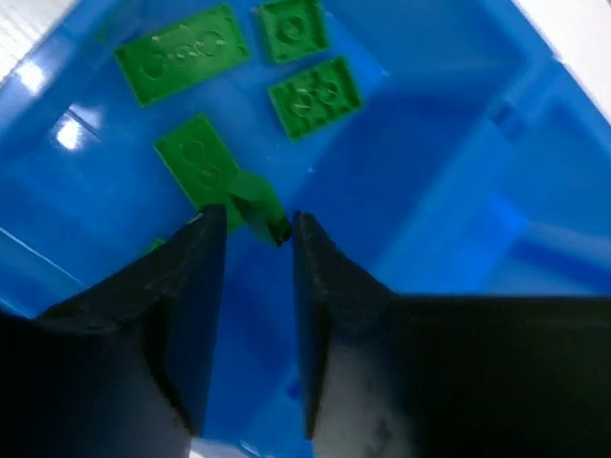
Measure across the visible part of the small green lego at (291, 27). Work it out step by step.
Physical size ≈ 3.3 cm
Edge pixels: (264, 35), (323, 18)
Size in the image = √((323 - 264)² + (35 - 18)²) = 61 px
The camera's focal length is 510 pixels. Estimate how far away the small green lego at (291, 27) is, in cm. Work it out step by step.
Distance from the camera = focal length · physical size / size in the image = 510 · 3.3 / 61 = 27.6 cm
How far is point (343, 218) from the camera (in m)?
0.242
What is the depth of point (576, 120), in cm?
22.0
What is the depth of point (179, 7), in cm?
26.4
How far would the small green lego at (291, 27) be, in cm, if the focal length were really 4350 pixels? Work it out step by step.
Distance from the camera = focal length · physical size / size in the image = 4350 · 3.3 / 61 = 235.3 cm
